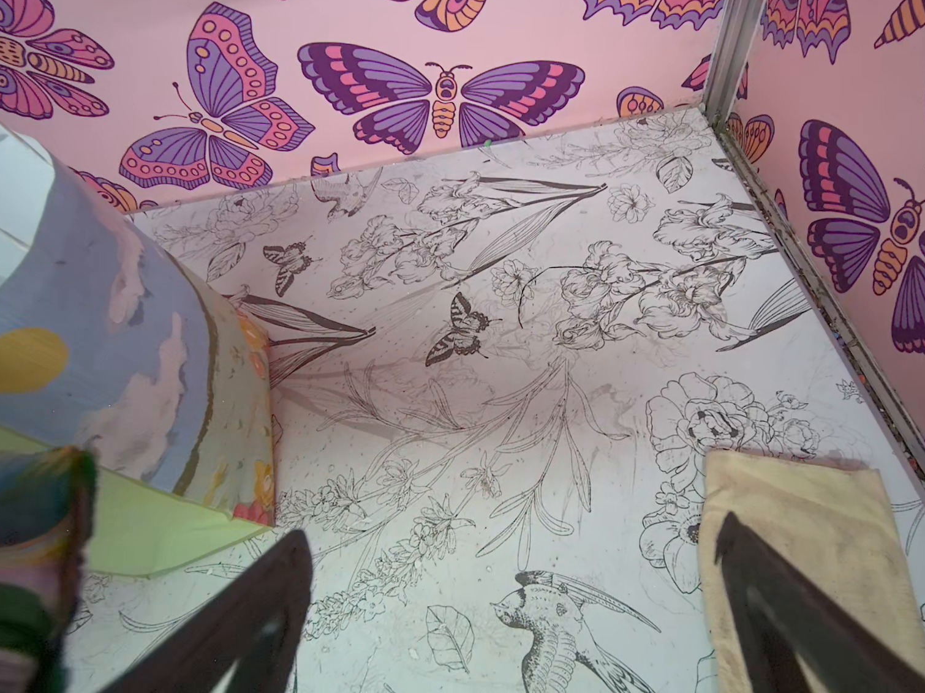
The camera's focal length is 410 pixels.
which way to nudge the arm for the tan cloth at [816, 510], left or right right
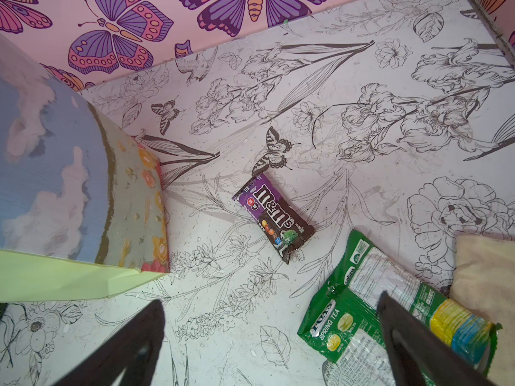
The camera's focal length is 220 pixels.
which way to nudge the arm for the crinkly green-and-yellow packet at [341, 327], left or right right
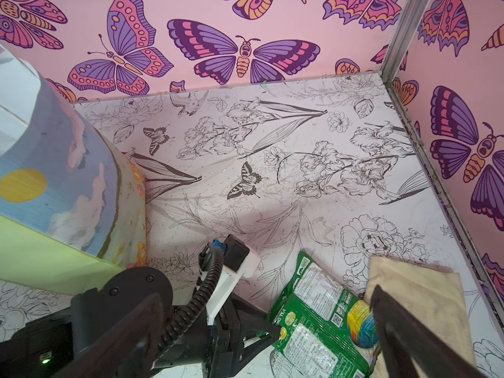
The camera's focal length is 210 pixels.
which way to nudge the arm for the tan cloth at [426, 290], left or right right
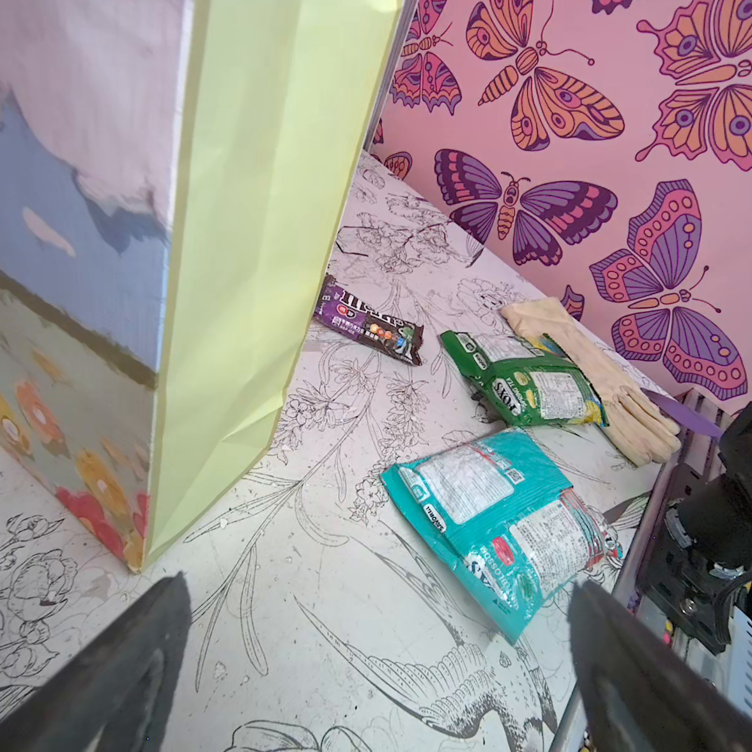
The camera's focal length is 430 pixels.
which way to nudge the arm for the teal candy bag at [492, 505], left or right right
